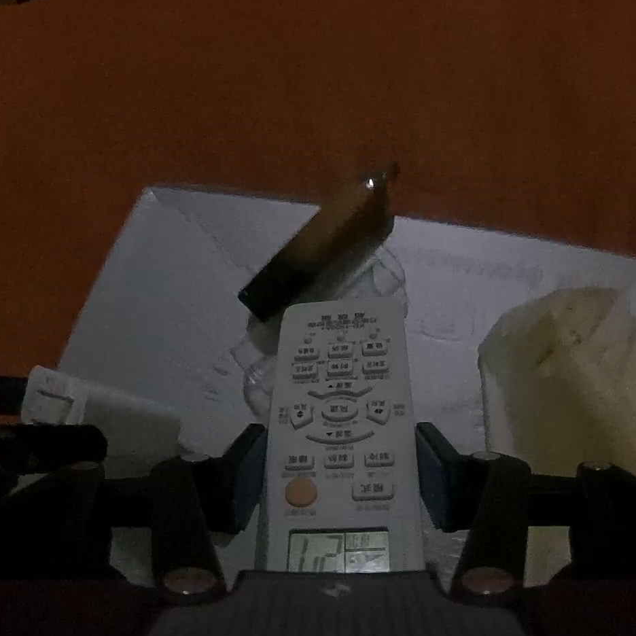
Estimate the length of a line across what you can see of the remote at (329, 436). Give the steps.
True span ≈ 3.7 cm
Endpoints: (268, 436), (414, 436)
Apparent span = 414 − 268 = 146 px
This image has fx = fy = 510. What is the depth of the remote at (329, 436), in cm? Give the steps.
Distance = focal length × true span ÷ apparent span = 510 × 3.7 ÷ 146 = 12.9 cm
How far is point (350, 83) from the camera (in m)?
0.331
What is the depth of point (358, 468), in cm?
11.9
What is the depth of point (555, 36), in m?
0.311
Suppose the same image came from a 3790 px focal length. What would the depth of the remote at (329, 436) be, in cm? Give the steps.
Distance = focal length × true span ÷ apparent span = 3790 × 3.7 ÷ 146 = 96.0 cm
